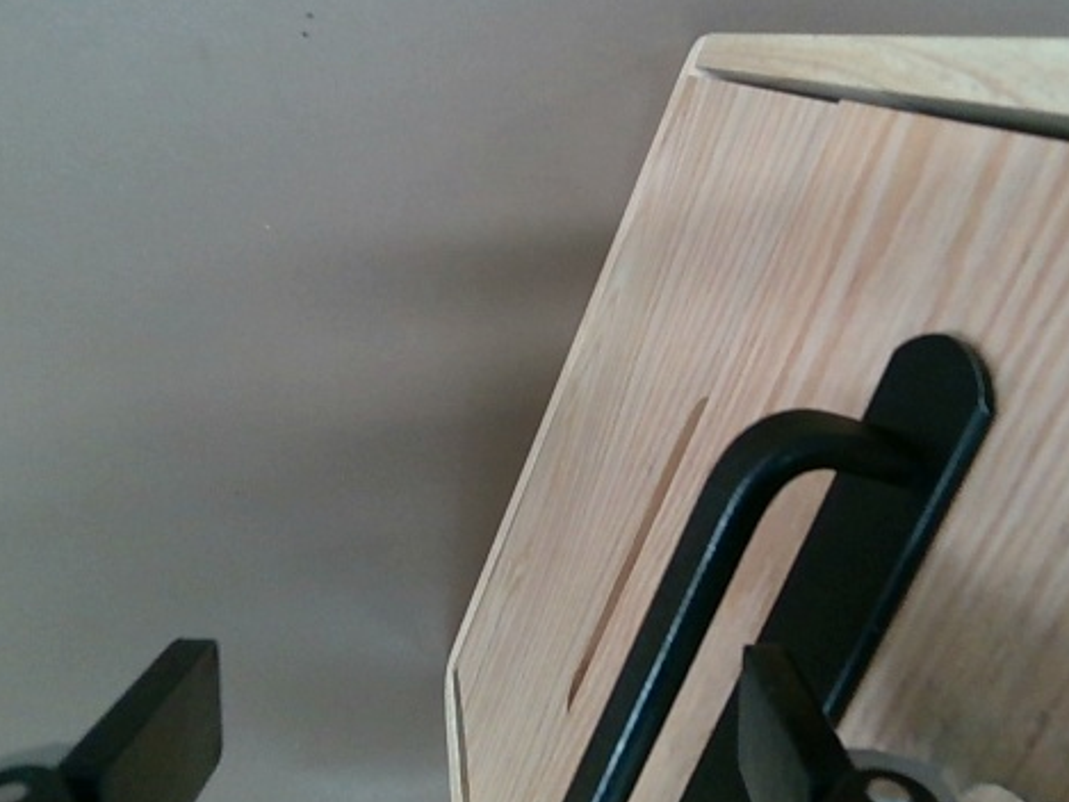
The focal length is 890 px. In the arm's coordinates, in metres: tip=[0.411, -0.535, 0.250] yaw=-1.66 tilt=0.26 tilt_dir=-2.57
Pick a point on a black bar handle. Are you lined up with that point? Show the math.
Black bar handle: pixel (684, 611)
Going straight down, the gripper lands at: (421, 255)
Gap right in the image ≈ 0.033 m
Gap up in the image ≈ 0.010 m (measured in the arm's xy plane; from this camera angle, the point appears below the landing spot)
Image right, in the arm's axes = (cos(yaw), sin(yaw)) = (cos(-1.66), sin(-1.66)) = (-0.089, -0.996)
Image up, in the arm's axes = (-sin(yaw), cos(yaw)) = (0.996, -0.089)
Move = gap right * image right + gap up * image up = 0.033 * (-0.089, -0.996) + 0.010 * (0.996, -0.089) = (0.007, -0.034) m
New position = tip + move = (0.411, -0.535) + (0.007, -0.034) = (0.418, -0.569) m
Length of the move = sqrt(0.007^2 + (-0.034)^2) = 0.035 m
Lined up (within 0.02 m)? 0.035 >= 0.02, so no
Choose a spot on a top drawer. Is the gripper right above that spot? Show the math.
Top drawer: pixel (990, 522)
Going straight down, the gripper lands at: (421, 255)
Gap right in the image ≈ 0.079 m
Gap up in the image ≈ 0.029 m (measured in the arm's xy plane; from this camera angle, the point appears below the landing spot)
Image right, in the arm's axes = (cos(yaw), sin(yaw)) = (cos(-1.66), sin(-1.66)) = (-0.089, -0.996)
Image up, in the arm's axes = (-sin(yaw), cos(yaw)) = (0.996, -0.089)
Move = gap right * image right + gap up * image up = 0.079 * (-0.089, -0.996) + 0.029 * (0.996, -0.089) = (0.022, -0.081) m
New position = tip + move = (0.411, -0.535) + (0.022, -0.081) = (0.433, -0.616) m
Length of the move = sqrt(0.022^2 + (-0.081)^2) = 0.084 m
Lined up (within 0.02 m)? 0.084 >= 0.02, so no
